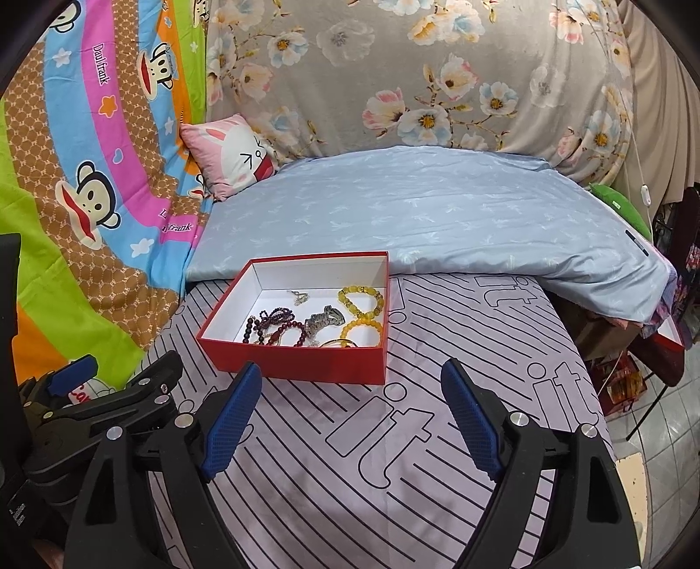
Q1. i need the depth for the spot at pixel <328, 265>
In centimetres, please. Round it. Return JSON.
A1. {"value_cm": 42}

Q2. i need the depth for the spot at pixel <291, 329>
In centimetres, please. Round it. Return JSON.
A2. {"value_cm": 38}

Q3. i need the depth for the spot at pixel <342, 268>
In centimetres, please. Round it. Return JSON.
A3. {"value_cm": 42}

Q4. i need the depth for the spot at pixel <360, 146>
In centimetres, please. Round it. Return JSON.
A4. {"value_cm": 104}

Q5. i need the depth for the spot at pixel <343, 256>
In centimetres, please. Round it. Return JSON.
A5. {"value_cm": 40}

